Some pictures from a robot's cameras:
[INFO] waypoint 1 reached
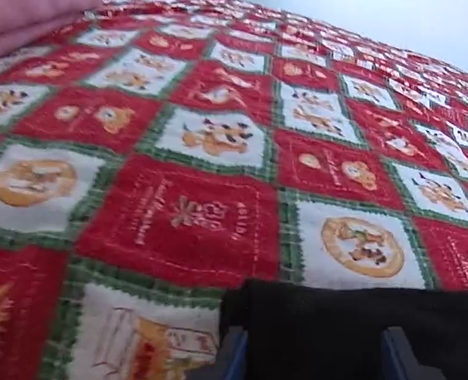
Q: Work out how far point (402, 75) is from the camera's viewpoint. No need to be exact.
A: I'd say 659 mm.
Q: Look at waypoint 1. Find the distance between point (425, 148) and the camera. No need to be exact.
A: 335 mm from the camera.
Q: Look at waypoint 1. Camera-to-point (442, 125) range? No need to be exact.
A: The depth is 443 mm.
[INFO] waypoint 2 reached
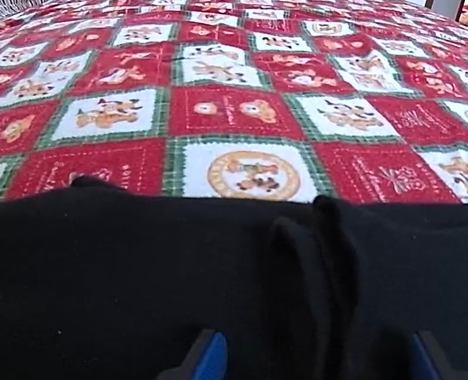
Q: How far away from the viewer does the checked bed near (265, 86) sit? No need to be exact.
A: Roughly 296 mm from the viewpoint.
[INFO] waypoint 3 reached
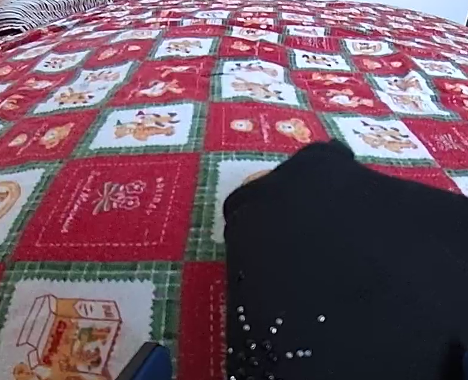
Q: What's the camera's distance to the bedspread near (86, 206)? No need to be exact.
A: Close to 179 mm.
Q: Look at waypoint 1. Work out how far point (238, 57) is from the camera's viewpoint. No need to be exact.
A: About 443 mm.
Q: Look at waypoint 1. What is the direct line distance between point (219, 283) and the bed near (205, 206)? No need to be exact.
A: Roughly 49 mm.
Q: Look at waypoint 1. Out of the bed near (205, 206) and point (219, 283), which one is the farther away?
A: I think the bed near (205, 206).
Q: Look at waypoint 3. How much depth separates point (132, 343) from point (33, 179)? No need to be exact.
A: Point (33, 179) is 84 mm farther back.
